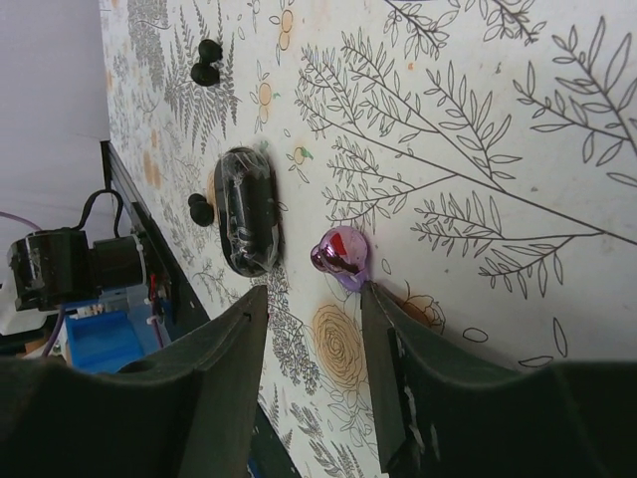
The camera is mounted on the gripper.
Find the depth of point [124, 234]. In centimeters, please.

63.7 centimeters.

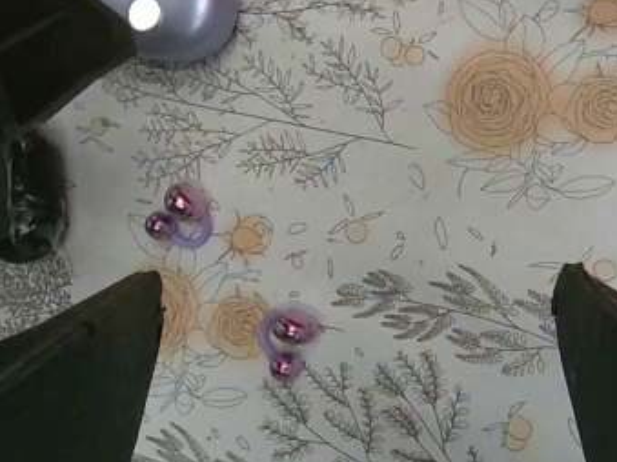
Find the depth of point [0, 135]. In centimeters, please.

19.2 centimeters.

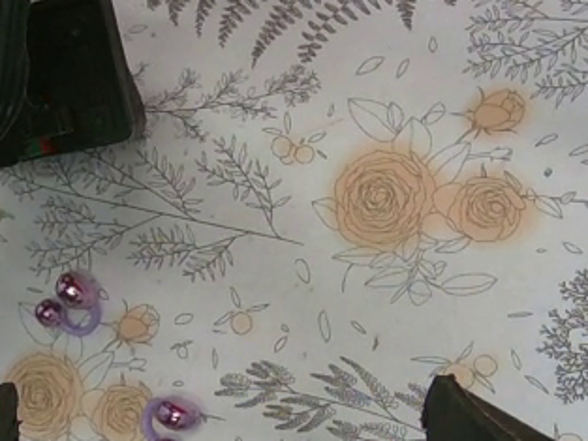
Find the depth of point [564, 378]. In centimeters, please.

28.0 centimeters.

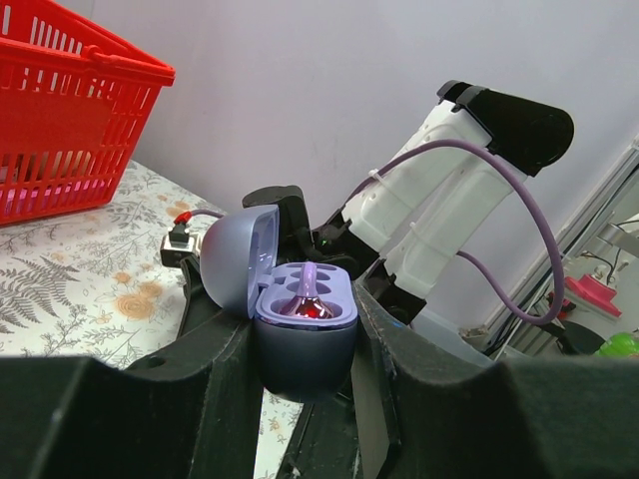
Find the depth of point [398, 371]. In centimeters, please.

7.0 centimeters.

